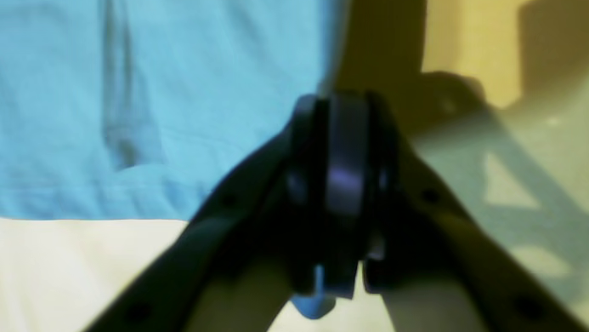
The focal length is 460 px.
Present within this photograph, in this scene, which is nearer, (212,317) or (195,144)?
(212,317)

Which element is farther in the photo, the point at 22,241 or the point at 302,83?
the point at 22,241

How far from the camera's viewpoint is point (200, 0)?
0.180 metres

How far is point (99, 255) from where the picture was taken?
0.241 metres

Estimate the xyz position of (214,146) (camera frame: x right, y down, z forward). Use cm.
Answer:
(-3.3, -0.8, 19.9)

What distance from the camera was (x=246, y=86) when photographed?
0.187 meters

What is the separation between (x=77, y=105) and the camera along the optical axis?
0.711 feet

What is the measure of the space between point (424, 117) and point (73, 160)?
0.536ft

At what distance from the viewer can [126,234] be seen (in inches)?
9.11

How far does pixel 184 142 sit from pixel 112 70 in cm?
4.4

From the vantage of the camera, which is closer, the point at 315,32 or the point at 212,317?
the point at 212,317

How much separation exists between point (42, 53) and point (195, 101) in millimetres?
78

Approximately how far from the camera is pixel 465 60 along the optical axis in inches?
6.15

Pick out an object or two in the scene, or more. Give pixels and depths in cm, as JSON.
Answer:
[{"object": "T-shirt", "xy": [78, 24], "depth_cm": 20.4}]

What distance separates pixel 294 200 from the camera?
0.095 metres

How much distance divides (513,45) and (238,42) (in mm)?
101

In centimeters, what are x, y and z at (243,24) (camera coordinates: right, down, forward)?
(-1.9, -5.5, 17.8)

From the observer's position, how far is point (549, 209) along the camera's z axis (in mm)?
162
